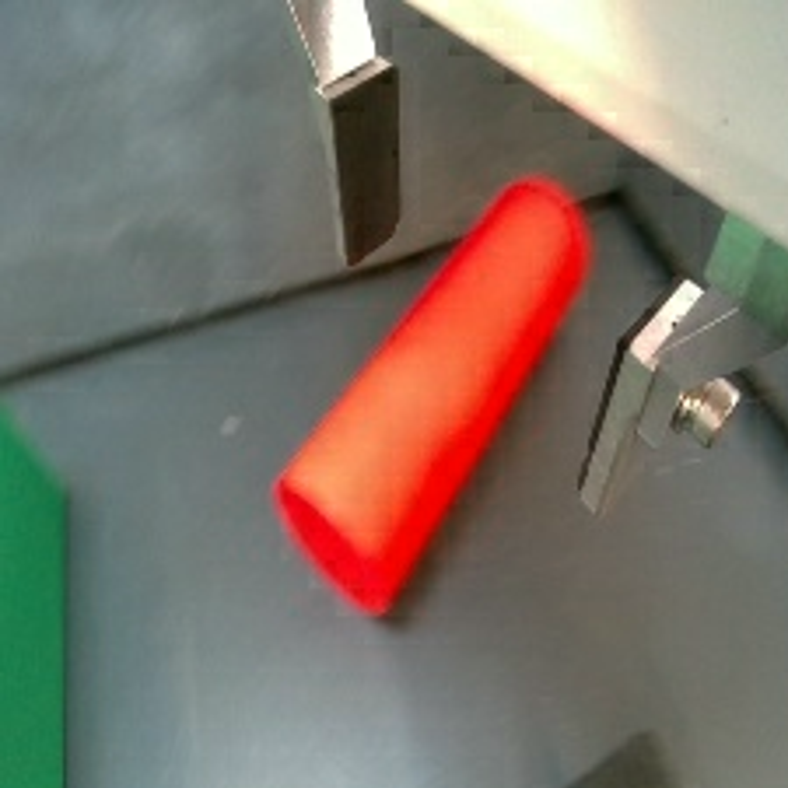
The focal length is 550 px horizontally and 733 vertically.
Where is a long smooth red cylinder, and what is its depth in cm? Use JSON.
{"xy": [369, 492], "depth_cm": 17.5}
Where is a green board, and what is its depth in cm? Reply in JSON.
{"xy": [33, 502], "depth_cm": 20.3}
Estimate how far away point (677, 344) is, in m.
0.099
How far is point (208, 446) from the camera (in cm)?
24.1
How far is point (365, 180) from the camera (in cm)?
15.7
